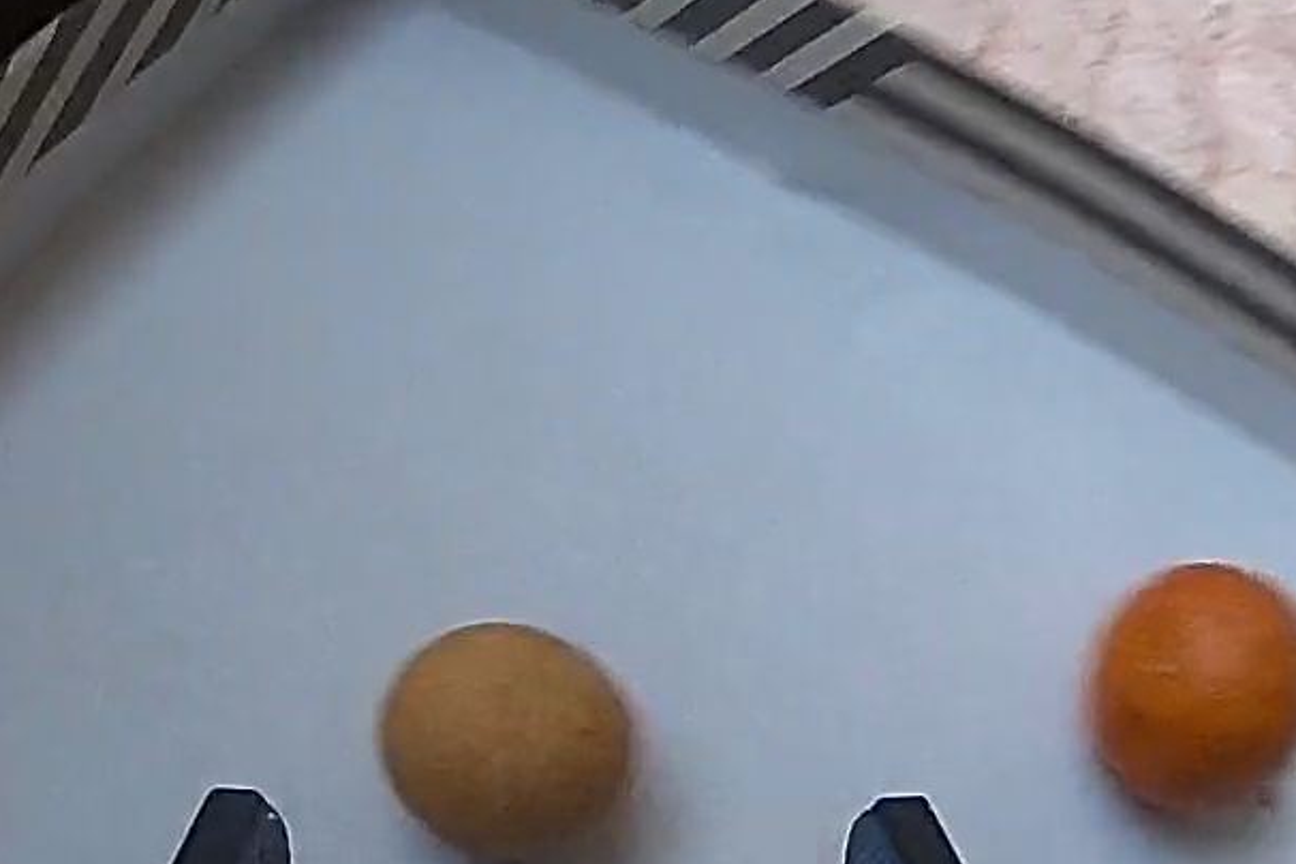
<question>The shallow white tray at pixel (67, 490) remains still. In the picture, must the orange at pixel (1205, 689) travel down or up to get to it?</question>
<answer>Up</answer>
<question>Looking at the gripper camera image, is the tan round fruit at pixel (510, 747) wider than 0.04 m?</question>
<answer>No</answer>
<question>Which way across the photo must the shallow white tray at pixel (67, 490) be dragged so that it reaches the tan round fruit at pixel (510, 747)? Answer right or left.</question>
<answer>Right</answer>
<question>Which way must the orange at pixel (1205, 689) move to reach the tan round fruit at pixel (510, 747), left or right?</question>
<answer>Left</answer>
